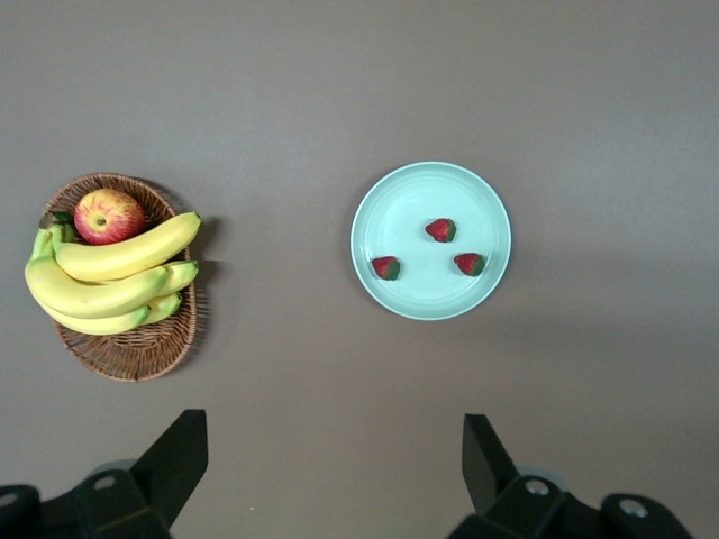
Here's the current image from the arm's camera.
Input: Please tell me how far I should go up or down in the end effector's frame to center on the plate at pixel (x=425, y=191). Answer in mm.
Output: 133 millimeters up
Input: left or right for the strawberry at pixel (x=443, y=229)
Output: right
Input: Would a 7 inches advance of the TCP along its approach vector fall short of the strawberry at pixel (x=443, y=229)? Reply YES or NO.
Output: YES
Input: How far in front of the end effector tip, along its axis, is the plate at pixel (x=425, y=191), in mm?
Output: 401 millimeters
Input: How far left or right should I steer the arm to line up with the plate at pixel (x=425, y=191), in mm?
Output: 88 millimeters to the right
